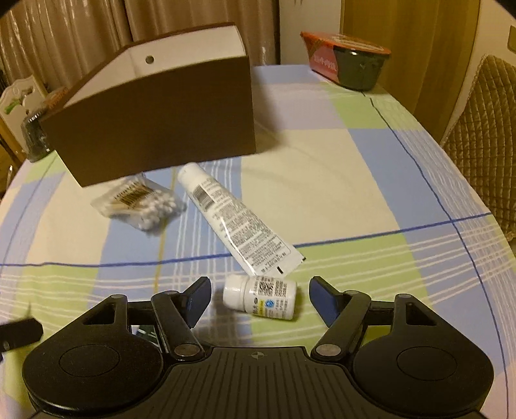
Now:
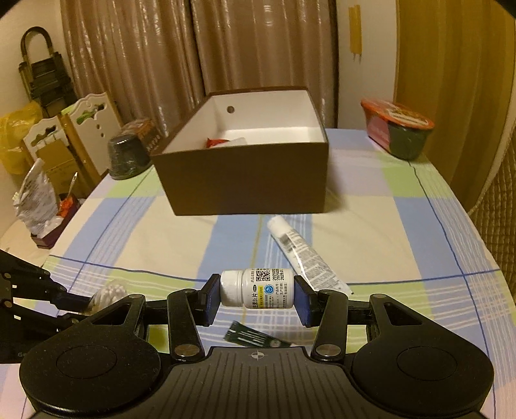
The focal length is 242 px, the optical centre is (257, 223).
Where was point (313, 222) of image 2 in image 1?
[242, 166]
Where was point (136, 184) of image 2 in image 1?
[49, 162]
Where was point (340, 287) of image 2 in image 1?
[286, 253]
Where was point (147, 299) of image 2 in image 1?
[53, 298]
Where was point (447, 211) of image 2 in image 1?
[418, 145]
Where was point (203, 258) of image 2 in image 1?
[107, 235]
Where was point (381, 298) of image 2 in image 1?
on the gripper
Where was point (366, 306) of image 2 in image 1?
on the gripper
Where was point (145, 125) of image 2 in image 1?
[58, 95]
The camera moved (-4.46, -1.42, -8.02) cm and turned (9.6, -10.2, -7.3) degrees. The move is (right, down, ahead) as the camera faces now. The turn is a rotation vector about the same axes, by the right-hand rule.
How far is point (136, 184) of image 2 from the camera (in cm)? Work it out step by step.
Match in image 1: (49, 162)
Lens distortion: too large to triangulate
Depth ≈ 47.0 cm
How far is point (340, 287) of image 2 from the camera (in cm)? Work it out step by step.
Match in image 1: (286, 253)
Lens distortion: too large to triangulate
Depth ≈ 25.1 cm
